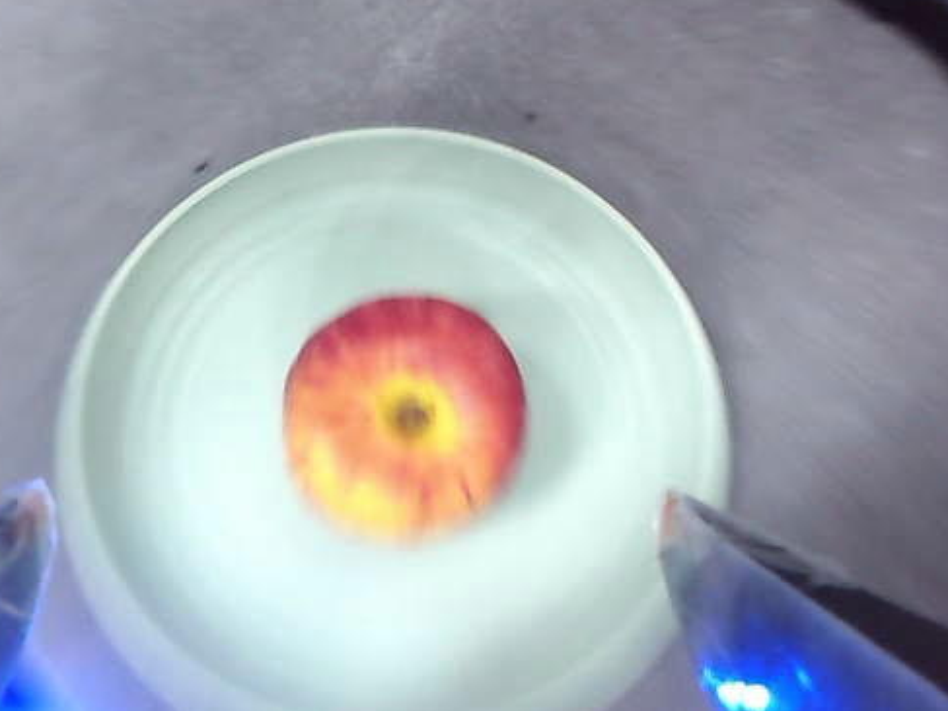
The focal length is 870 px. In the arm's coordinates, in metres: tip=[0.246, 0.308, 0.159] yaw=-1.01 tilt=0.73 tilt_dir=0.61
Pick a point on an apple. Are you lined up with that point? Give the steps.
Apple: at (403, 392)
Spot straight below the gripper: (374, 595)
Offset right in the picture ≈ 0.008 m
Offset up in the picture ≈ 0.043 m
Picture right, in the arm's axes = (cos(yaw), sin(yaw)) = (cos(-1.01), sin(-1.01)) = (0.532, -0.847)
Picture up, in the arm's axes = (-sin(yaw), cos(yaw)) = (0.847, 0.532)
Move = offset right × picture right + offset up × picture up = 0.008 × (0.532, -0.847) + 0.043 × (0.847, 0.532) = (0.041, 0.016) m
Target = tip + move = (0.246, 0.308) + (0.041, 0.016) = (0.287, 0.324) m
Length of the move = √(0.041² + 0.016²) = 0.044 m
Lined up (within 0.02 m)? 0.044 ≥ 0.02, so no
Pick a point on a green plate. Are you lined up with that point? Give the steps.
Green plate: at (298, 639)
Spot straight below the gripper: (374, 595)
Offset right in the picture ≈ -0.023 m
Offset up in the picture ≈ -0.014 m
Picture right, in the arm's axes = (cos(yaw), sin(yaw)) = (cos(-1.01), sin(-1.01)) = (0.532, -0.847)
Picture up, in the arm's axes = (-sin(yaw), cos(yaw)) = (0.847, 0.532)
Move = offset right × picture right + offset up × picture up = -0.023 × (0.532, -0.847) + (-0.014) × (0.847, 0.532) = (-0.024, 0.012) m
Target = tip + move = (0.246, 0.308) + (-0.024, 0.012) = (0.222, 0.320) m
Length of the move = √((-0.024)² + 0.012²) = 0.027 m
Lined up (within 0.02 m)? 0.027 ≥ 0.02, so no
